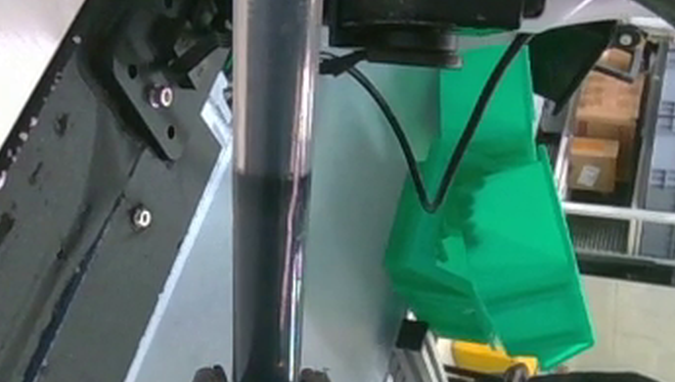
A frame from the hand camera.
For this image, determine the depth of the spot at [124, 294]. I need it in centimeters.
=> 36.8 cm
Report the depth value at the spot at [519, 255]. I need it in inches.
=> 26.7 in
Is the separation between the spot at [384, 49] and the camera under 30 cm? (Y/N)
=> N
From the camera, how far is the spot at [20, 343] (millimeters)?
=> 311 mm
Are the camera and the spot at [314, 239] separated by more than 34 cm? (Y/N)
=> Y
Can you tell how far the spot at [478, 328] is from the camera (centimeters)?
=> 73.7 cm
